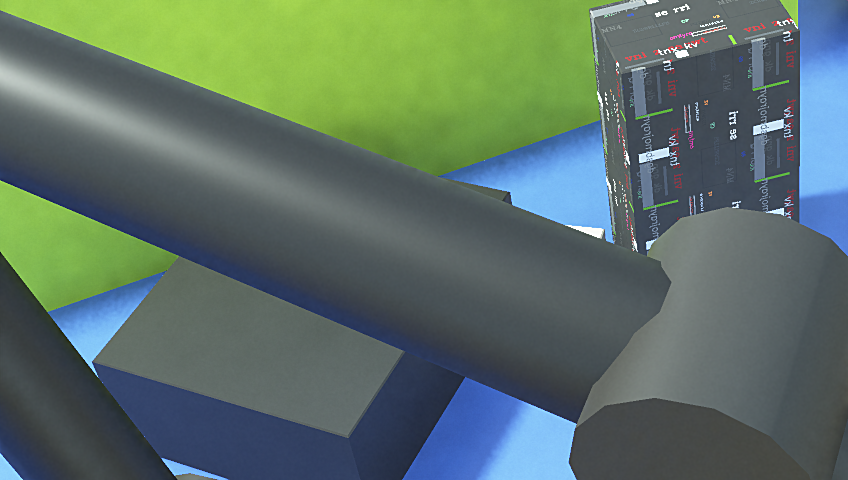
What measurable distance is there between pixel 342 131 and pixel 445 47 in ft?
0.263

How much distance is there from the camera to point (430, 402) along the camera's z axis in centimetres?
83.9

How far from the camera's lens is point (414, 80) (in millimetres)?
954

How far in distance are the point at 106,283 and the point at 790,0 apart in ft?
1.527

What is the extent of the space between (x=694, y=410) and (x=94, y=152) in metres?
0.184

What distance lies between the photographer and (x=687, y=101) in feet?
2.627

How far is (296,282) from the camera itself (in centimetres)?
42.9

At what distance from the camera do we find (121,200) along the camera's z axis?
1.461 ft

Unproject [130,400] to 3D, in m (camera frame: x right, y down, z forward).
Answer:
(-0.154, 0.084, 0.837)

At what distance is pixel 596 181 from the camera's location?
978mm

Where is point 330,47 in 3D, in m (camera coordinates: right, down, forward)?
(-0.054, -0.111, 0.920)

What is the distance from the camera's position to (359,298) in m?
0.421

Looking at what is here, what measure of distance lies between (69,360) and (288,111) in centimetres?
35.1

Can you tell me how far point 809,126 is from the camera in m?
0.985

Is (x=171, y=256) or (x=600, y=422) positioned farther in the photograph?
(x=171, y=256)

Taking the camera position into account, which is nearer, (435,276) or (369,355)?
(435,276)

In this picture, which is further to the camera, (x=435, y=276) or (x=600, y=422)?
(x=435, y=276)
